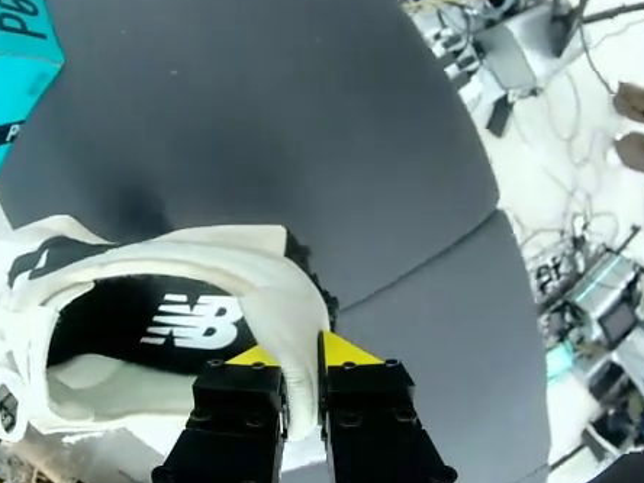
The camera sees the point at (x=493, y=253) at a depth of 15.0 inches.
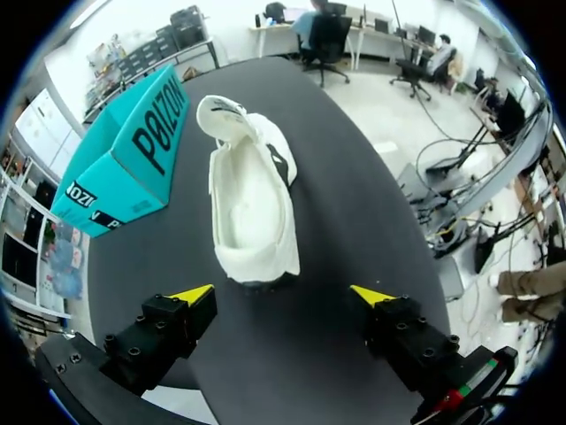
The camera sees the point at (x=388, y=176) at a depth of 11.2 inches.
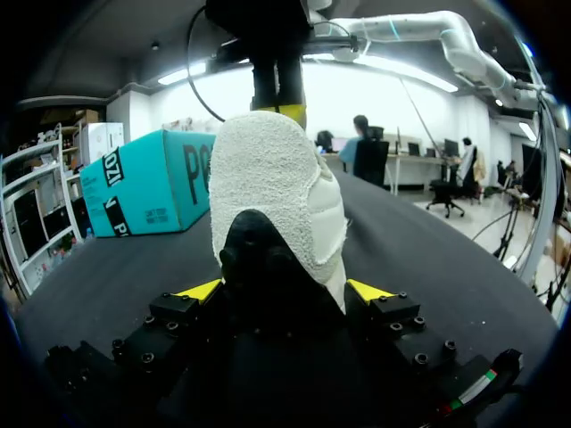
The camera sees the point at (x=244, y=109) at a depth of 104.9 inches.
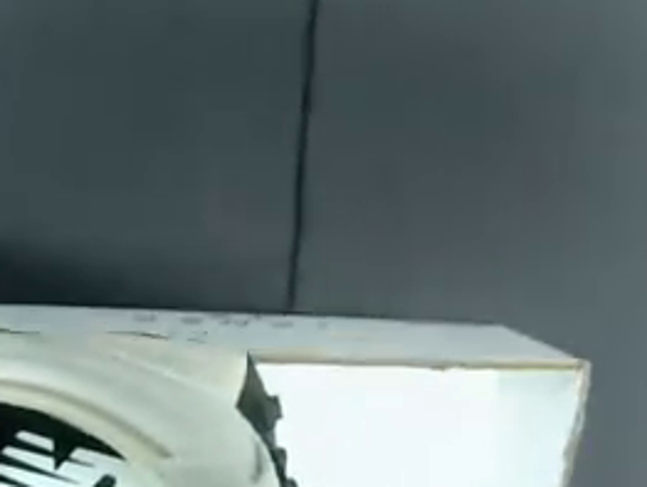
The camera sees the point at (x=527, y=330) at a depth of 14.1 inches.
